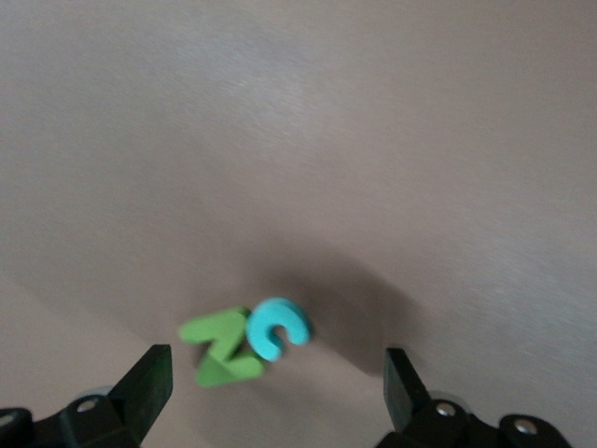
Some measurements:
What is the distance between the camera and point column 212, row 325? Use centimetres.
Approximately 15.6 centimeters
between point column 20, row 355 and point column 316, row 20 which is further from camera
Point column 20, row 355
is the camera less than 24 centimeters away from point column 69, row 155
Yes
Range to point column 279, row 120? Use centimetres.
Approximately 14.9 centimeters
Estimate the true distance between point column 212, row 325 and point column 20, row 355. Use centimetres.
Approximately 10.8 centimeters
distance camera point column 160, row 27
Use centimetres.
Approximately 15.2 centimeters
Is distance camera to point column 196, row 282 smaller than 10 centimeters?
No
